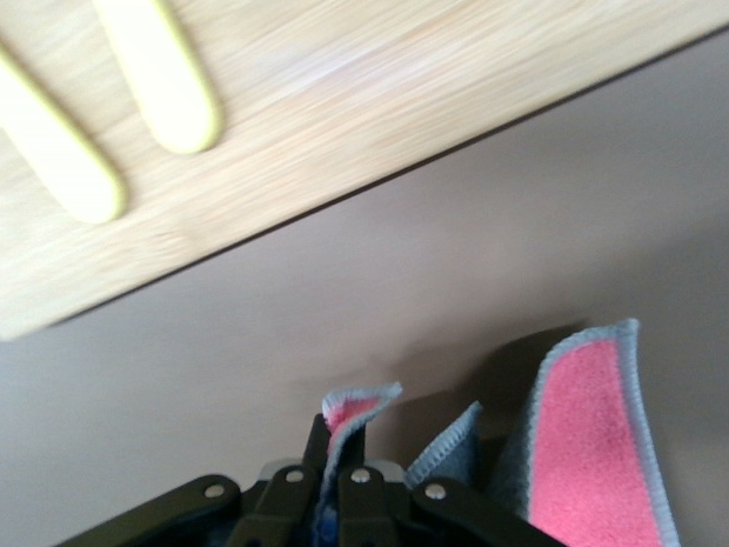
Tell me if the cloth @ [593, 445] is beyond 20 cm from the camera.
no
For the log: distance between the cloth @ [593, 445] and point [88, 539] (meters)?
about 0.147 m
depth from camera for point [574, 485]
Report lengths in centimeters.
about 15.3 cm
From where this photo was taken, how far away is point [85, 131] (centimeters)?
about 16.1 cm
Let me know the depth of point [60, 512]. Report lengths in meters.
about 0.231 m
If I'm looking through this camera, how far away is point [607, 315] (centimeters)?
about 15.4 cm
